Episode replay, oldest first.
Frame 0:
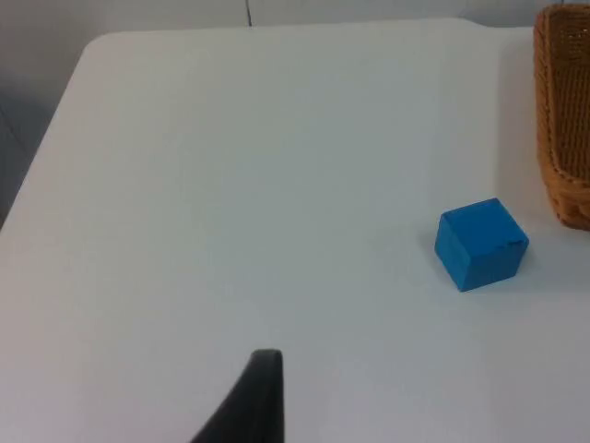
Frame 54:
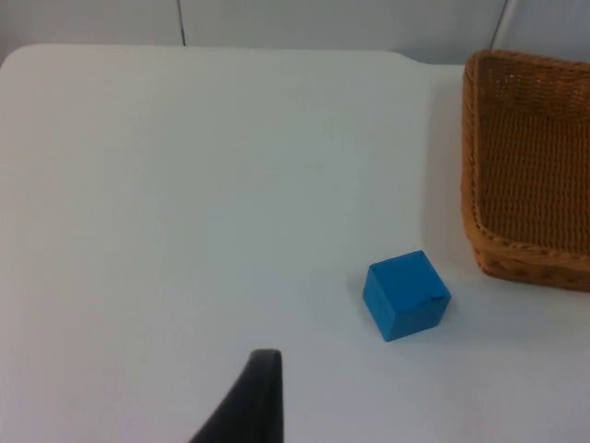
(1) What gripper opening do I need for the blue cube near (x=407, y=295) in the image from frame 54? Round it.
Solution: Roughly 0.07 m.
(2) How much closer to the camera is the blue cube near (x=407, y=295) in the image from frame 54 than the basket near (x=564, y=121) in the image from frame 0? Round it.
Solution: 0.13 m.
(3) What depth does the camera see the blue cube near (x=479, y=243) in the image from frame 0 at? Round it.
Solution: Roughly 0.43 m.
